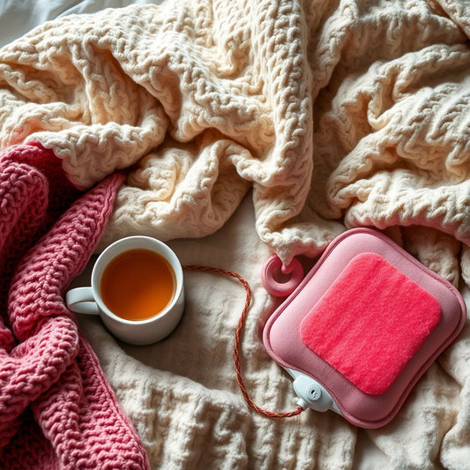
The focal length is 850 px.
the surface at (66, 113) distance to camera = 94.1 cm
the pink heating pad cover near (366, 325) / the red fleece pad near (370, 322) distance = 0.6 cm
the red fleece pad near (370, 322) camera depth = 89.1 cm
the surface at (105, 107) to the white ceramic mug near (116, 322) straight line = 24.3 cm
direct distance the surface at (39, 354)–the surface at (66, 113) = 27.4 cm
